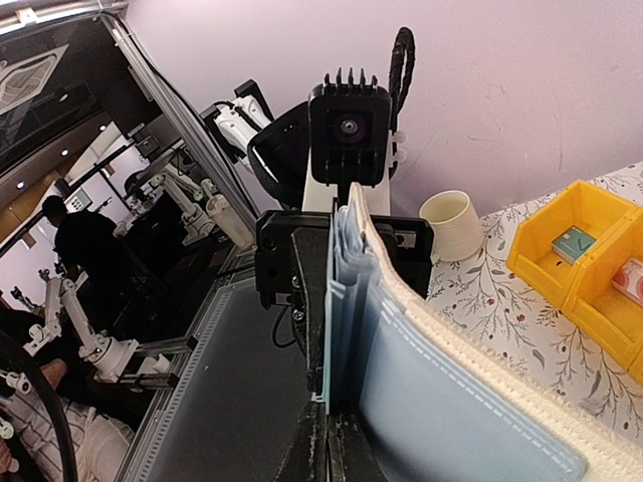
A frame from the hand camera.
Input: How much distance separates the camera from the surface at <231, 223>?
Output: The surface at <231, 223> sits about 100 cm away.
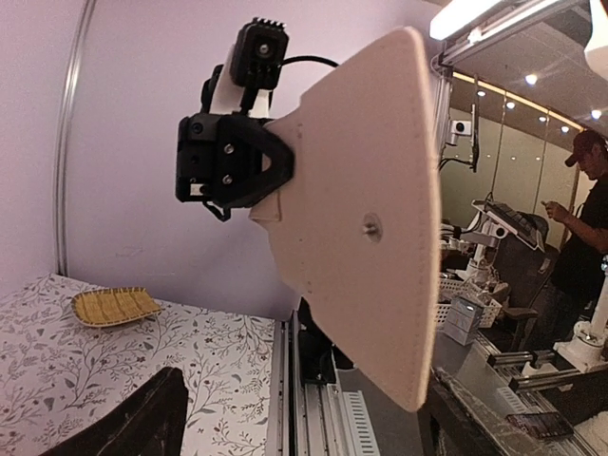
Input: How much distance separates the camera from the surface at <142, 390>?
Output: The surface at <142, 390> sits about 7 cm away.
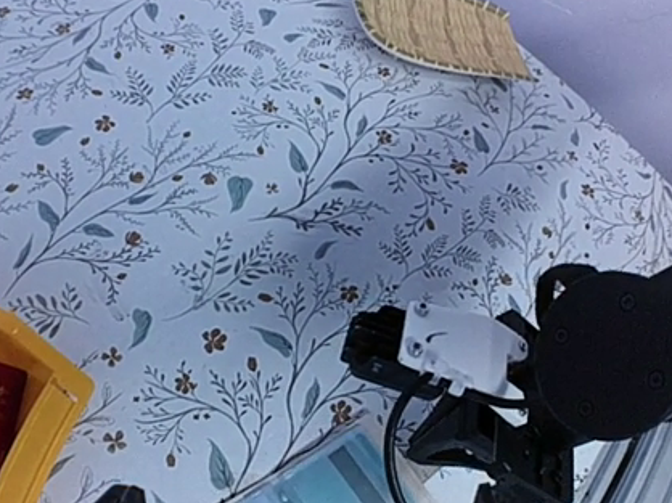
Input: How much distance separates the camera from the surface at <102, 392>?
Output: The surface at <102, 392> sits about 31 cm away.
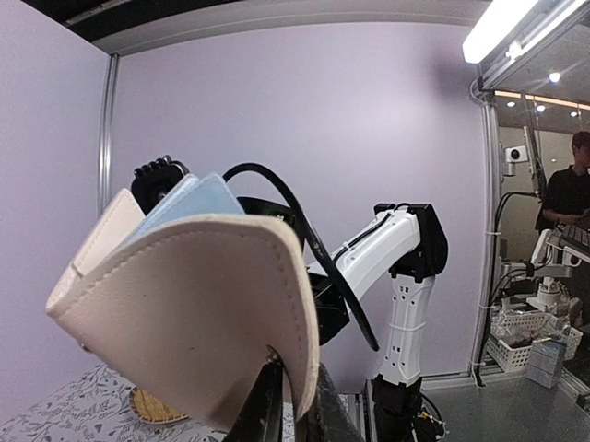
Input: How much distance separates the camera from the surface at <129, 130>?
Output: The surface at <129, 130> sits about 80 cm away.
